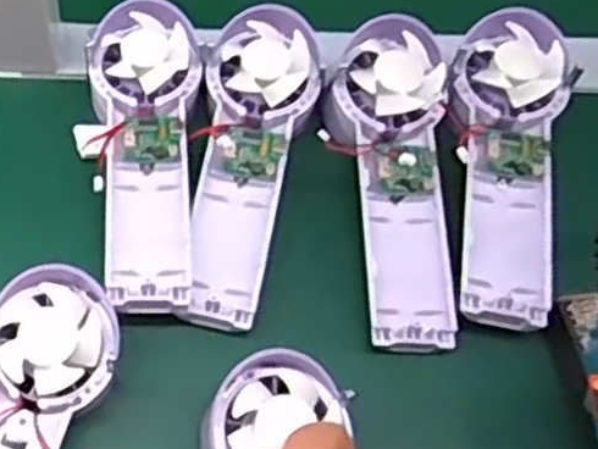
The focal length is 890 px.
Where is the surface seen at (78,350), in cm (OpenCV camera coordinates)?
(-10.1, 5.8, 40.3)

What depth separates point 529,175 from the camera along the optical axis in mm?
496

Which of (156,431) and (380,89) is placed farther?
(380,89)

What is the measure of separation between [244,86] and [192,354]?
0.145 meters

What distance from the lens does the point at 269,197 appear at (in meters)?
0.477

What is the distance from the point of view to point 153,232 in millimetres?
457

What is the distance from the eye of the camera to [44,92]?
50.6 centimetres

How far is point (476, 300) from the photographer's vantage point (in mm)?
463

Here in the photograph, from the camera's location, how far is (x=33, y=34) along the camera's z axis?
1.586 feet

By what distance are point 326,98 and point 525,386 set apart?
179 mm

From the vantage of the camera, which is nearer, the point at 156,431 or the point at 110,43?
the point at 156,431

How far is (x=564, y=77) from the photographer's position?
0.512 meters

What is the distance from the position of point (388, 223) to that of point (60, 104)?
0.199 m

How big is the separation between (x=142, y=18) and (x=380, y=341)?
215mm

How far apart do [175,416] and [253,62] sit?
190 millimetres

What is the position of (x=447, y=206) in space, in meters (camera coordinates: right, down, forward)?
(0.075, -0.010, 0.484)

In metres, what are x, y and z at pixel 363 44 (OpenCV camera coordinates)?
(0.034, -0.099, 0.496)

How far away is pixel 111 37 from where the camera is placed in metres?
0.482

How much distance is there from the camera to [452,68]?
19.98 inches
